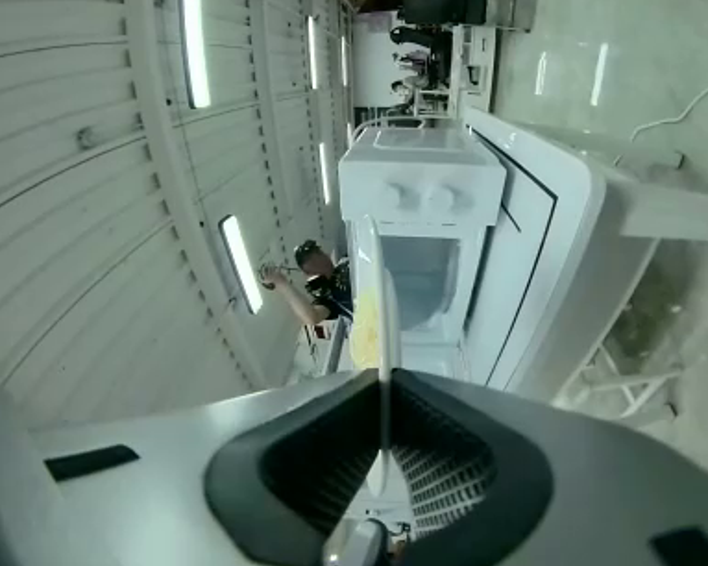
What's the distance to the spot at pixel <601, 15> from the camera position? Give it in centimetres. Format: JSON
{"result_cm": 60.9}
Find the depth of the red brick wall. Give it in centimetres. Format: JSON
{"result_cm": null}
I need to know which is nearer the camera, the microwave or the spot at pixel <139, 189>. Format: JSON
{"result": "microwave"}
